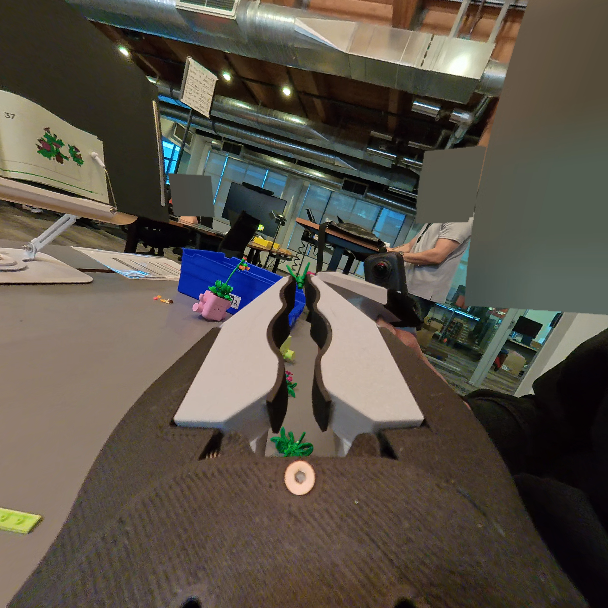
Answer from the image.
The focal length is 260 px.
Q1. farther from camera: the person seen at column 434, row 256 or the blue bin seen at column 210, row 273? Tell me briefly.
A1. The person is deeper.

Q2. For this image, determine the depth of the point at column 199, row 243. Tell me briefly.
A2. I'd estimate 228 cm.

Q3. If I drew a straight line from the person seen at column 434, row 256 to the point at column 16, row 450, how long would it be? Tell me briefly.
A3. About 189 cm.

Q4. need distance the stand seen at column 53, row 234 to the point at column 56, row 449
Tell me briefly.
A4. Around 43 cm.

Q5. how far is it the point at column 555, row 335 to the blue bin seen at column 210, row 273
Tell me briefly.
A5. It comes to 322 cm.

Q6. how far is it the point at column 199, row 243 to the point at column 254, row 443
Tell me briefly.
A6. Estimated: 247 cm.

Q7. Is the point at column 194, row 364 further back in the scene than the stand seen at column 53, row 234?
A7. No.

